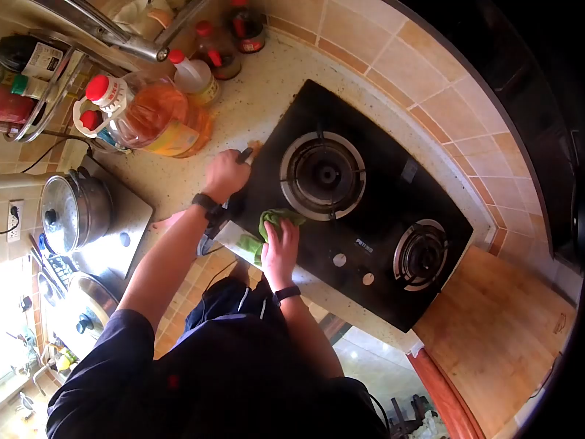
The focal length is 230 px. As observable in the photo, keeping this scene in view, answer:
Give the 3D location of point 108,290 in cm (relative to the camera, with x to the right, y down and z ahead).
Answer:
(-55.0, 22.9, 49.2)

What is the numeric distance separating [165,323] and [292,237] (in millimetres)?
1438

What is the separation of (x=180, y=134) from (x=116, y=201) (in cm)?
32.2

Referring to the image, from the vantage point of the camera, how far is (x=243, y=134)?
0.54 meters

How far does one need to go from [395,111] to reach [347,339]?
1502 millimetres

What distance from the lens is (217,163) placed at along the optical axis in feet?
1.40

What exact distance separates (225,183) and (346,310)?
496mm

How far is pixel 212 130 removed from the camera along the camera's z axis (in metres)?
0.53

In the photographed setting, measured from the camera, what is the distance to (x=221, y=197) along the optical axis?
1.347 feet

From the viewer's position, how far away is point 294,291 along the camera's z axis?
0.51 metres

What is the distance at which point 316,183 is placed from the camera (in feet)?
1.75

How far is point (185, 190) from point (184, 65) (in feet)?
1.06

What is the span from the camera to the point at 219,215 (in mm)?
433

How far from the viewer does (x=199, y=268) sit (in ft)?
4.41

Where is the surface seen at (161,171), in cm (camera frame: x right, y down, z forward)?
(-35.7, -13.6, 53.7)

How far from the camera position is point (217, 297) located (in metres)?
0.62

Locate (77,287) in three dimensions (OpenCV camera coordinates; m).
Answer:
(-0.681, 0.232, 0.450)
